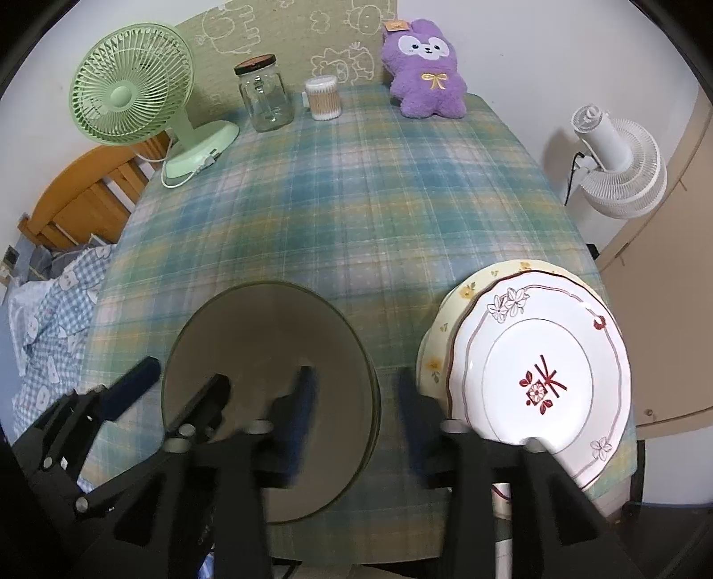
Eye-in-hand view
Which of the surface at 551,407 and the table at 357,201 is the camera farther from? table at 357,201
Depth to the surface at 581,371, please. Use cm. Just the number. 16.8
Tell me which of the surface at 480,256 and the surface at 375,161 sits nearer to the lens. surface at 480,256
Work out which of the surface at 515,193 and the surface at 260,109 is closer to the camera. surface at 515,193
